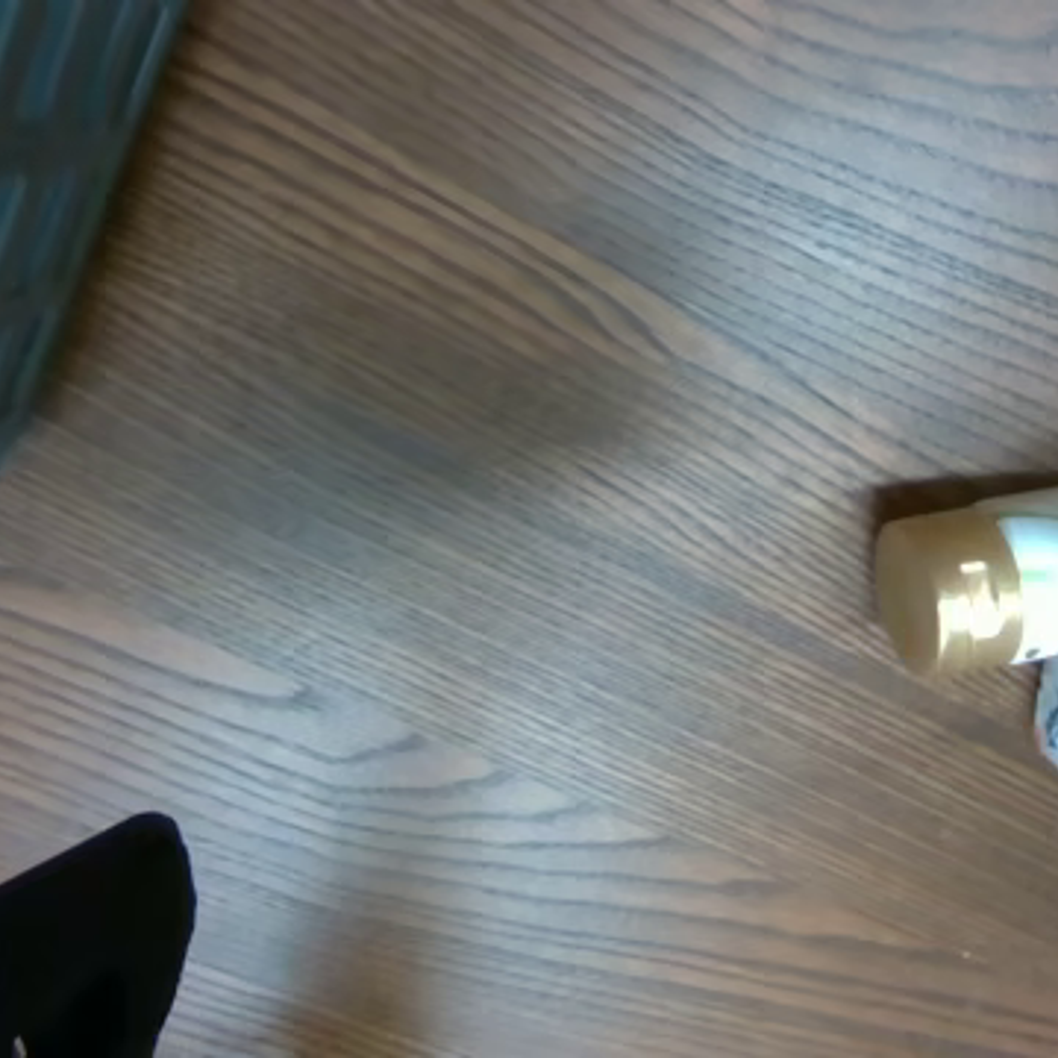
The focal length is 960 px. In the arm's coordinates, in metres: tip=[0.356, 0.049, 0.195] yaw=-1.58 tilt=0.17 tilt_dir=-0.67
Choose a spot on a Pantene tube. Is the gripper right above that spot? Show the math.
Pantene tube: pixel (1044, 571)
Going straight down, the gripper lands at: (599, 430)
Gap right in the picture ≈ 0.119 m
Gap up in the picture ≈ -0.029 m
Picture right, in the arm's axes = (cos(yaw), sin(yaw)) = (cos(-1.58), sin(-1.58)) = (-0.009, -1.000)
Picture up, in the arm's axes = (-sin(yaw), cos(yaw)) = (1.000, -0.009)
Move = gap right × picture right + gap up × picture up = 0.119 × (-0.009, -1.000) + (-0.029) × (1.000, -0.009) = (-0.030, -0.119) m
Goal = tip + move = (0.356, 0.049) + (-0.030, -0.119) = (0.326, -0.070) m
Distance to move = √((-0.030)² + (-0.119)²) = 0.123 m
Lined up (within 0.02 m)? 0.123 ≥ 0.02, so no
